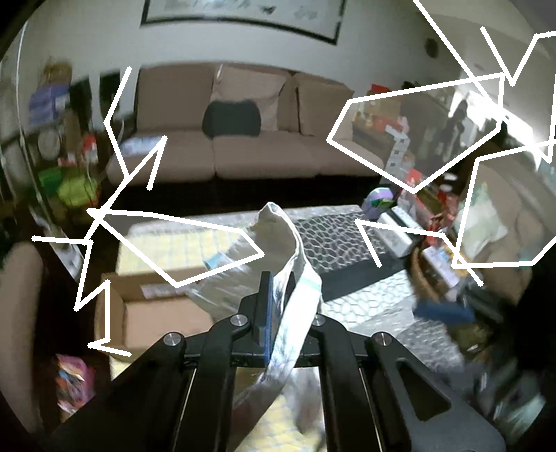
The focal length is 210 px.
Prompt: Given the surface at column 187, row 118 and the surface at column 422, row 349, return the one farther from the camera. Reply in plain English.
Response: Of the surface at column 187, row 118 and the surface at column 422, row 349, the more remote from the camera is the surface at column 187, row 118.

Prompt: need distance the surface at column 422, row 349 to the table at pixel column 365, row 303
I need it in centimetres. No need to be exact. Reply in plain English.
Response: Taking depth into account, the surface at column 422, row 349 and the table at pixel column 365, row 303 are 24 centimetres apart.

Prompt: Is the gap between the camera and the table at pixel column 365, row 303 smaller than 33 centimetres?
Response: nope

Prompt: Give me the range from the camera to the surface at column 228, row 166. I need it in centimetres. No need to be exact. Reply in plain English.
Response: The range from the camera to the surface at column 228, row 166 is 109 centimetres.

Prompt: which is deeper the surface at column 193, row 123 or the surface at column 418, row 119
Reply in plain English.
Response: In this photo, of the surface at column 193, row 123 and the surface at column 418, row 119, the more distant one is the surface at column 418, row 119.

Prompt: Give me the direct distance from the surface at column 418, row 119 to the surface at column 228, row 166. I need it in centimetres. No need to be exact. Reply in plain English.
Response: Measured in 3D, the distance from the surface at column 418, row 119 to the surface at column 228, row 166 is 229 centimetres.

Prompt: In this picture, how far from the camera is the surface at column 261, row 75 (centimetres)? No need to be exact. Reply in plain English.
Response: The estimated depth of the surface at column 261, row 75 from the camera is 129 centimetres.

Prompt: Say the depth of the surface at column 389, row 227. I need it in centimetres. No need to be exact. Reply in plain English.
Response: The surface at column 389, row 227 has a depth from the camera of 70 centimetres.

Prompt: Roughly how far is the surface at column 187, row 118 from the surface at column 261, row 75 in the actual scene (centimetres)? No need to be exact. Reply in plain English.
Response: Going straight from the surface at column 187, row 118 to the surface at column 261, row 75 covers 61 centimetres.

